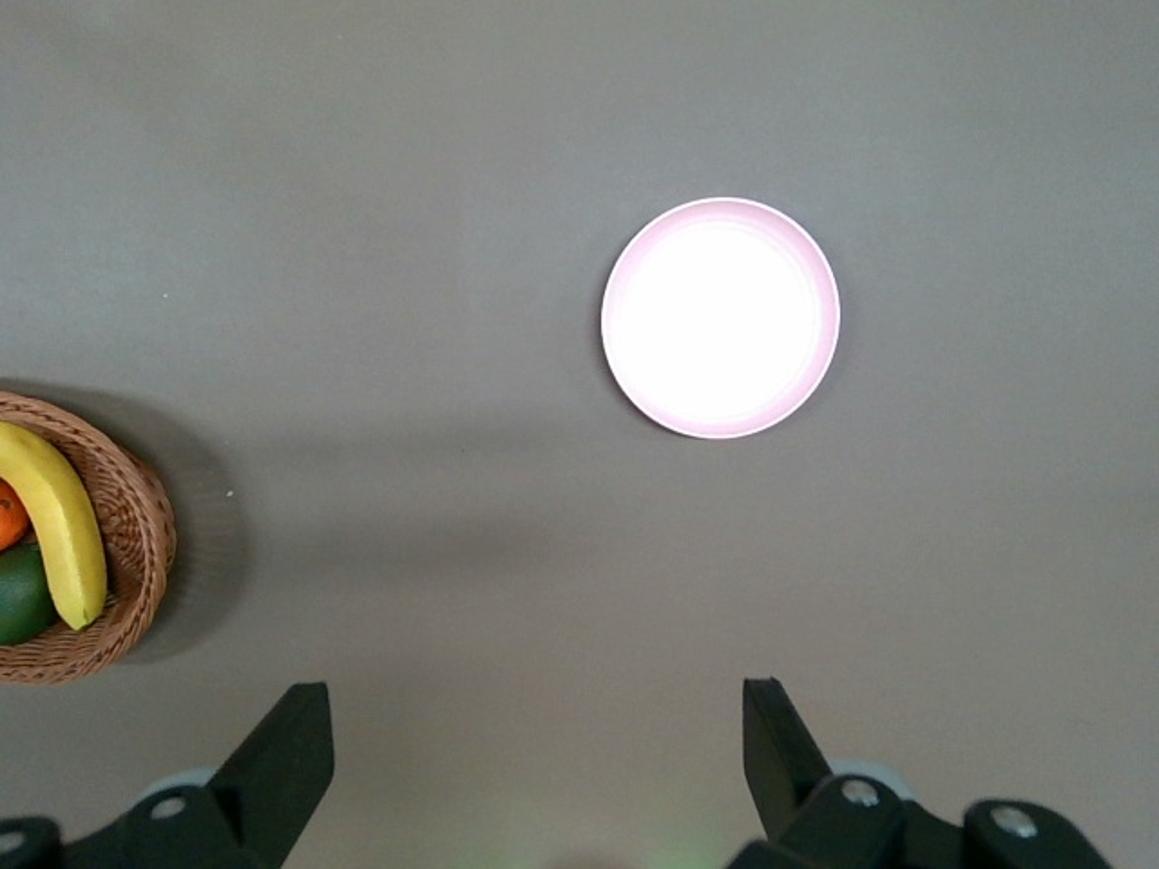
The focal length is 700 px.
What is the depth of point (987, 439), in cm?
61.9
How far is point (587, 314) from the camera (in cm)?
60.0
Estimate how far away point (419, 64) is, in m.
0.567
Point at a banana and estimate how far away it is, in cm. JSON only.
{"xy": [58, 525], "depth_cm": 57.1}
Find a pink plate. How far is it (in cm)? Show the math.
Location: (723, 317)
Endpoints: (600, 318), (841, 318)
Apparent size = 841 - 600 = 241 px
Real size ≈ 19.9 cm
Depth = focal length × real size / apparent size = 700 × 19.9 / 241 = 57.8 cm
